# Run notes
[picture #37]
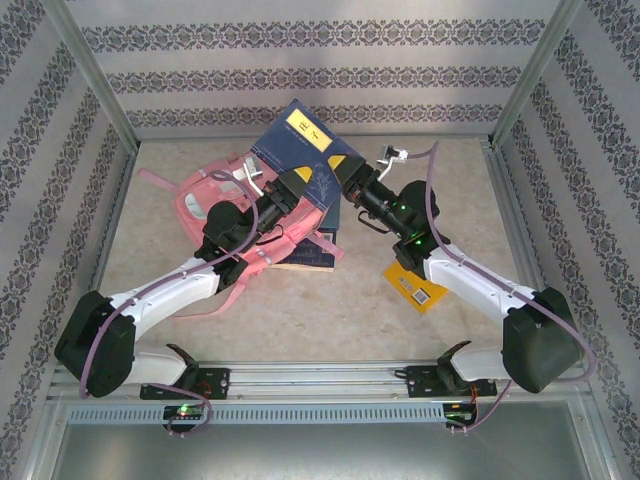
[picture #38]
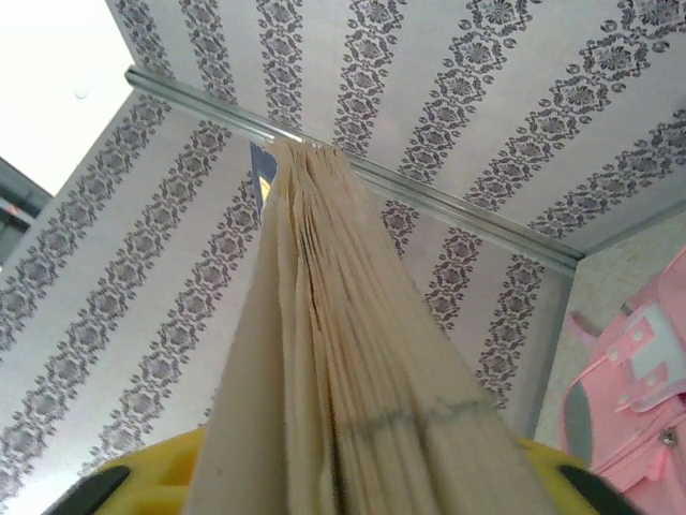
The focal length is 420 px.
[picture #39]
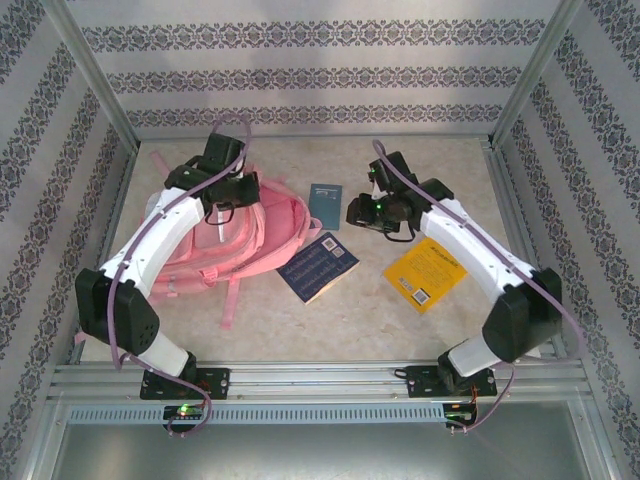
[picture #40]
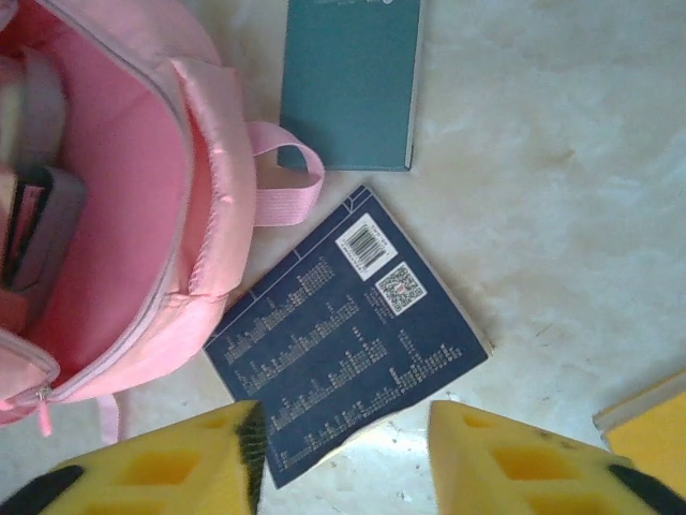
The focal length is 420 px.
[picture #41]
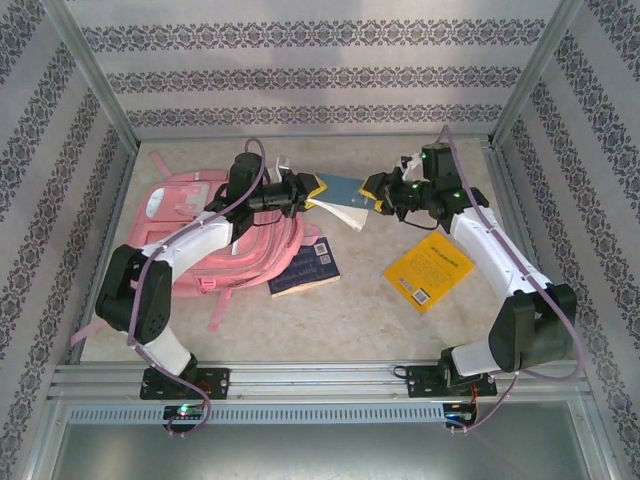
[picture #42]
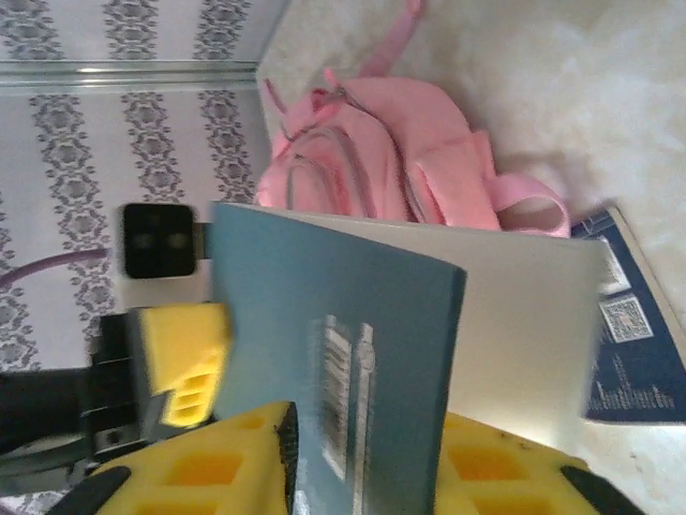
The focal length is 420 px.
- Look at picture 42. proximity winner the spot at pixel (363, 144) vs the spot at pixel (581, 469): The spot at pixel (581, 469).
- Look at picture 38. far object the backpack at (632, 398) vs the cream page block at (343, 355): The backpack.
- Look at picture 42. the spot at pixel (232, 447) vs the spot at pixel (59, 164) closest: The spot at pixel (232, 447).
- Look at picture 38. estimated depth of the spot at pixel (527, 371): 29.7 inches.
